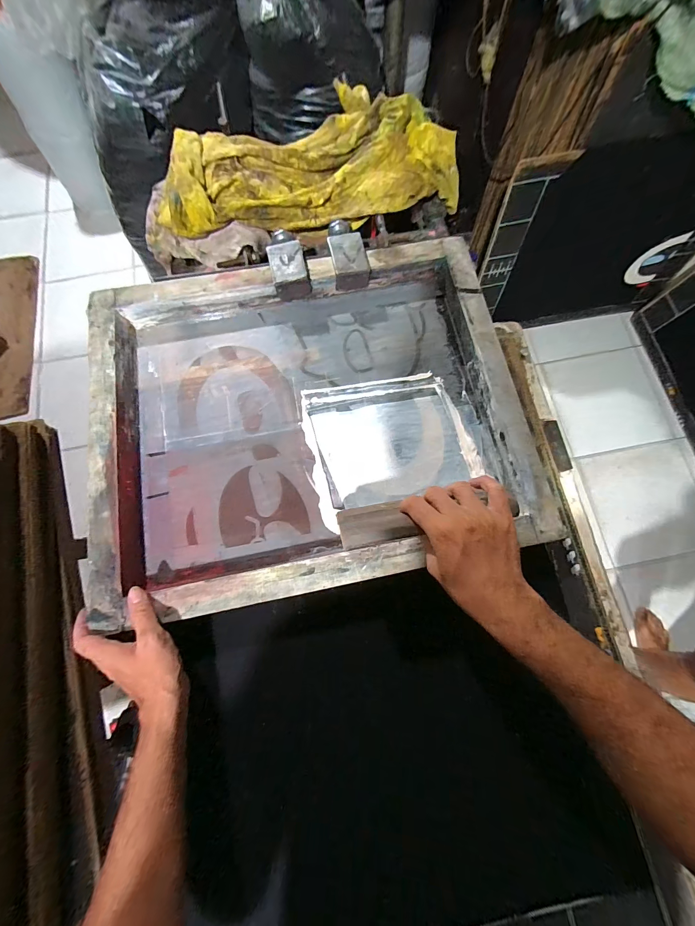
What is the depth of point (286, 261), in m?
0.502
